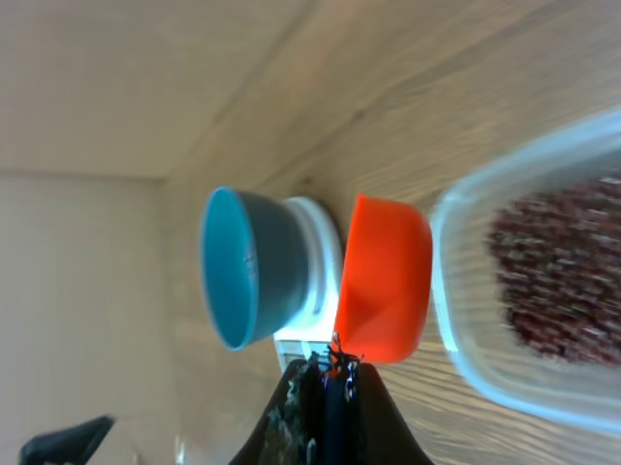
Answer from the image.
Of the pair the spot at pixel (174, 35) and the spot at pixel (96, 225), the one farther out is the spot at pixel (96, 225).
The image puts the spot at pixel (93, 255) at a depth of 1.075 meters.
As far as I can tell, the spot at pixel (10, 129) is 0.756 meters from the camera.
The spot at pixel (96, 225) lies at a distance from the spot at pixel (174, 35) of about 0.697 meters.
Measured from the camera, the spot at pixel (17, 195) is 0.996 meters away.
